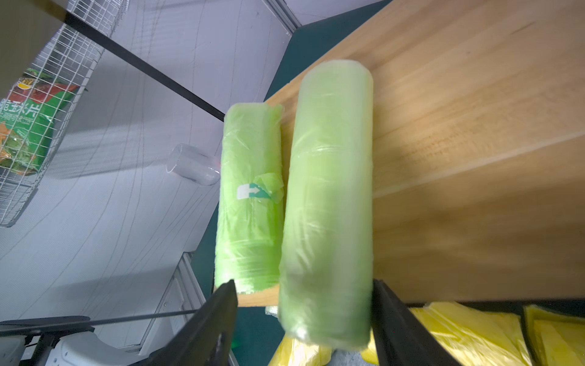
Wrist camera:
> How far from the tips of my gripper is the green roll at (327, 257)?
approx. 23 mm
